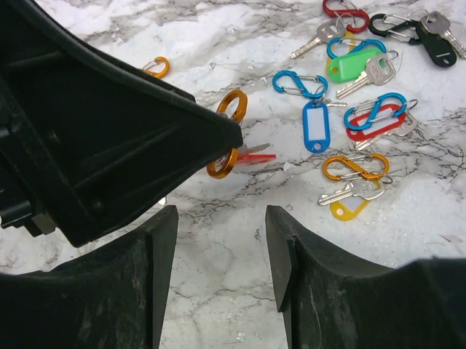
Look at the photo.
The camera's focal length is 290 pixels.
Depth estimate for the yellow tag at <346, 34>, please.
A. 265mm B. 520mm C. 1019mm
A. 265mm

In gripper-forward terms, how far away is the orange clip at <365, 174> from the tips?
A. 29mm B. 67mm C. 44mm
B. 67mm

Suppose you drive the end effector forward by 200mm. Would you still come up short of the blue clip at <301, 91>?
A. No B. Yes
A. No

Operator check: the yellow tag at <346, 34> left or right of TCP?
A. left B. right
B. right

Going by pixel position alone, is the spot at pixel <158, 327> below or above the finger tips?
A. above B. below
B. below

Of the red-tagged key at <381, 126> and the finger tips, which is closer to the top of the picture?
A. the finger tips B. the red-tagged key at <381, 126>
B. the red-tagged key at <381, 126>

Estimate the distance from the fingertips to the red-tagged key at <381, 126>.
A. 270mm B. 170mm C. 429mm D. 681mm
B. 170mm

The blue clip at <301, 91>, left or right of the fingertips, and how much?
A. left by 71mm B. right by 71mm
B. right by 71mm

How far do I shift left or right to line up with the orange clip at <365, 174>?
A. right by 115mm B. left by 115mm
A. right by 115mm

